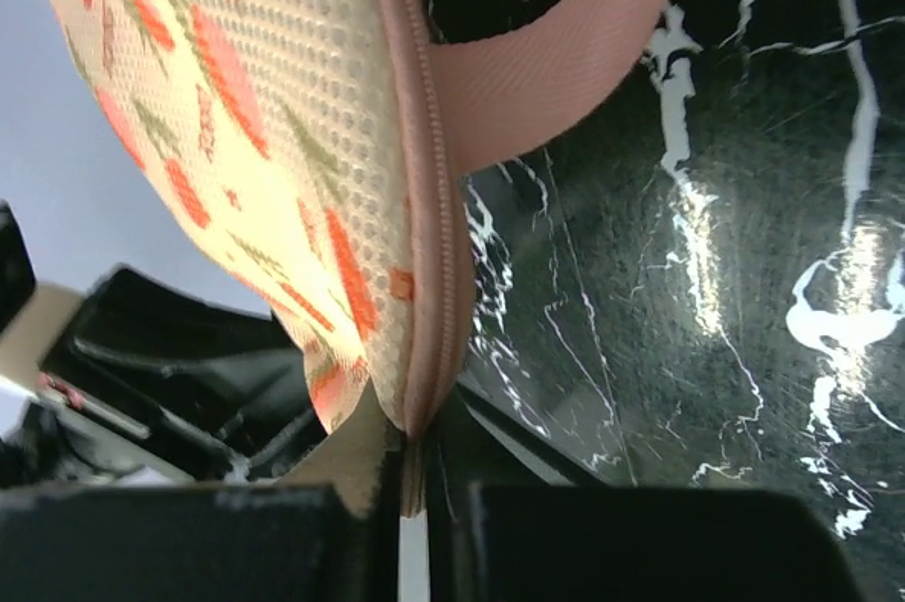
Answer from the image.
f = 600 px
Prompt: To get my fingers lined up with the bag located at [258, 61], which way and how far do I move sideways, in cm? A rough figure will do. Answer in JSON. Count left as positive.
Response: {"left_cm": 3}

